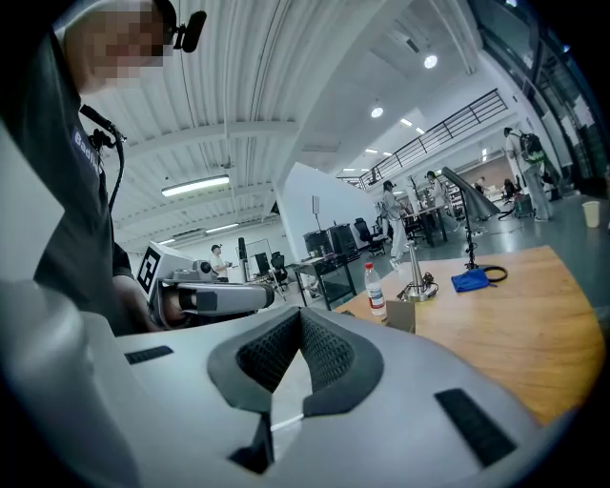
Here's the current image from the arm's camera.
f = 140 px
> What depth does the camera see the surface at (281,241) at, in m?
4.77
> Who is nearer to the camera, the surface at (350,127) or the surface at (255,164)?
surface at (255,164)
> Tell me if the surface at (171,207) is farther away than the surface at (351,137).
nope
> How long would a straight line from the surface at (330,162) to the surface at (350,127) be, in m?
1.40
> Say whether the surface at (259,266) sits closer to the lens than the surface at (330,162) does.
yep
